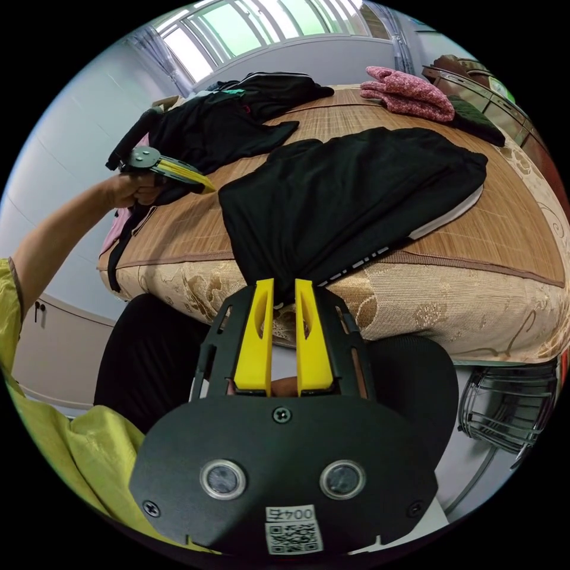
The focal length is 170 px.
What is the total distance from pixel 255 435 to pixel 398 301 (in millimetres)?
165

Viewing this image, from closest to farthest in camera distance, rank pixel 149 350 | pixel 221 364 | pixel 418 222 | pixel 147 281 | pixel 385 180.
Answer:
1. pixel 221 364
2. pixel 418 222
3. pixel 385 180
4. pixel 149 350
5. pixel 147 281

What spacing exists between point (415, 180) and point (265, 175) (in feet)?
0.743

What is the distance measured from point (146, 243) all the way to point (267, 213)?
41.8cm

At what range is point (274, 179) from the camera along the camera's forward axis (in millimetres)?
223

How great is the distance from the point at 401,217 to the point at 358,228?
0.054 metres

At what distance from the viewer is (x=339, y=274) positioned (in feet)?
0.531

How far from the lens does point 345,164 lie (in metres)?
0.195

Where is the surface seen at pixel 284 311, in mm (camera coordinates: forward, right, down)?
(195, 1, 26)

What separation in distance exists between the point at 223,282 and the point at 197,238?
0.121m

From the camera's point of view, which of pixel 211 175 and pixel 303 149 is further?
pixel 211 175

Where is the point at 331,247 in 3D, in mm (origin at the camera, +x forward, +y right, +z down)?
(165, 50, -43)

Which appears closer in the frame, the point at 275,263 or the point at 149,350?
the point at 275,263

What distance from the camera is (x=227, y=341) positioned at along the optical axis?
75mm

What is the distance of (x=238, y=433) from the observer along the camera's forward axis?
3.9 centimetres

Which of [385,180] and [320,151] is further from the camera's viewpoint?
[320,151]

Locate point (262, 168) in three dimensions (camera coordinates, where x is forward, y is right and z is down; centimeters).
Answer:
(25.0, -3.8, -21.4)

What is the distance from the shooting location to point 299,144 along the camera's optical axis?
9.96 inches

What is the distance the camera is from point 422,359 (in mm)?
133

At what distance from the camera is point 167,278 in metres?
0.281

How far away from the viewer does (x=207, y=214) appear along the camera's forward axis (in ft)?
0.957

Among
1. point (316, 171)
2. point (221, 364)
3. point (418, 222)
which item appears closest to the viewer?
point (221, 364)

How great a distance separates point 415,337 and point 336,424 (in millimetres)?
168
